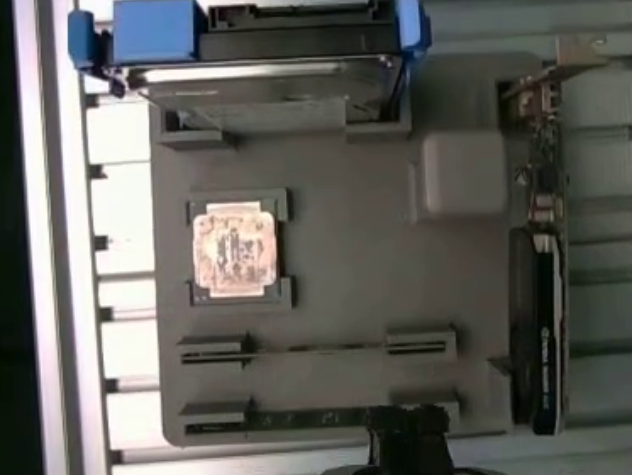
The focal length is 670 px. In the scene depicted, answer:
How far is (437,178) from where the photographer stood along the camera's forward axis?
0.225 m

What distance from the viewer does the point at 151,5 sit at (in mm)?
214

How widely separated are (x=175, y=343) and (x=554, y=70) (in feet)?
0.789

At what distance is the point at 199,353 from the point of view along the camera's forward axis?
0.348m

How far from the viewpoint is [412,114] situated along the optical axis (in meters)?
0.358

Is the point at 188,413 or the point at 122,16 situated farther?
the point at 188,413

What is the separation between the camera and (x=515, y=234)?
1.025 ft

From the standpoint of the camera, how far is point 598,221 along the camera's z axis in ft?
1.190

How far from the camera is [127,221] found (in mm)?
378

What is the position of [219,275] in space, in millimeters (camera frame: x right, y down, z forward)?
(-50, 20, 354)

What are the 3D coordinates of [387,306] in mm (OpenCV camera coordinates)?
(39, 37, 362)

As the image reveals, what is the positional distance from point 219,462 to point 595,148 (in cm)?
27.3

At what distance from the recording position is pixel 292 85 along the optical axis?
0.777ft

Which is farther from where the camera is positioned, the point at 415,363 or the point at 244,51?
the point at 415,363

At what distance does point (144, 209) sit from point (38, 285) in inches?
2.89

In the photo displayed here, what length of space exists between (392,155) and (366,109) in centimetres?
6.9

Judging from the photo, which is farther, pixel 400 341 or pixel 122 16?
pixel 400 341
